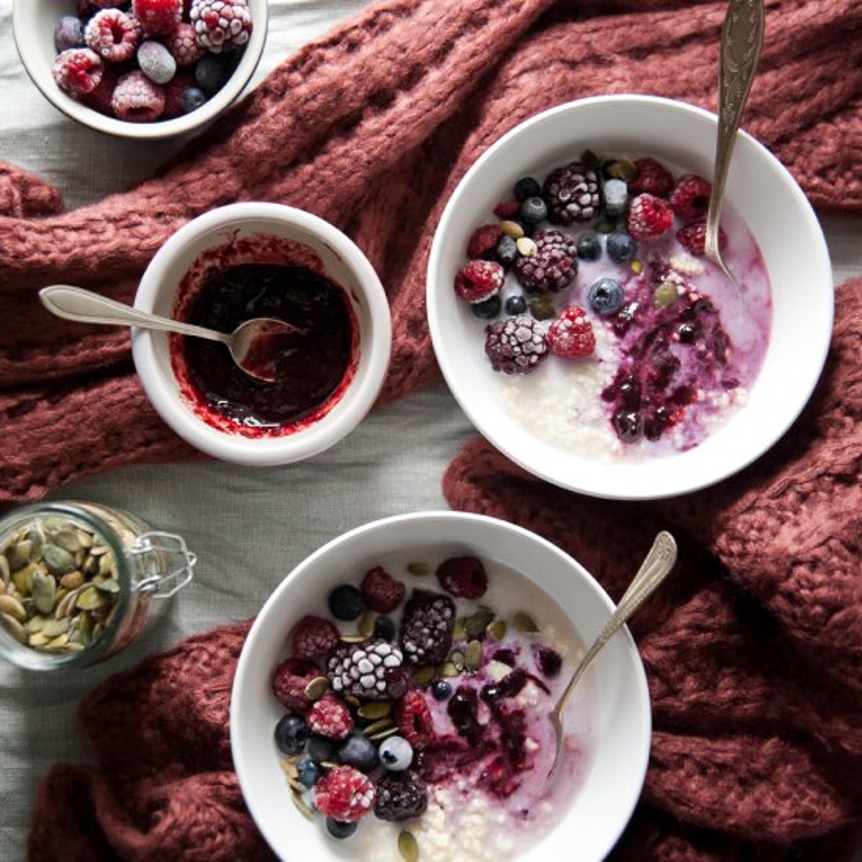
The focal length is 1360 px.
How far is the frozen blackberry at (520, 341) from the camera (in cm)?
55.4
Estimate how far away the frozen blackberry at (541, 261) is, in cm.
55.6
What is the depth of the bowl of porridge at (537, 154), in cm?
56.3
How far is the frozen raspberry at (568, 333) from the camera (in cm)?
55.1
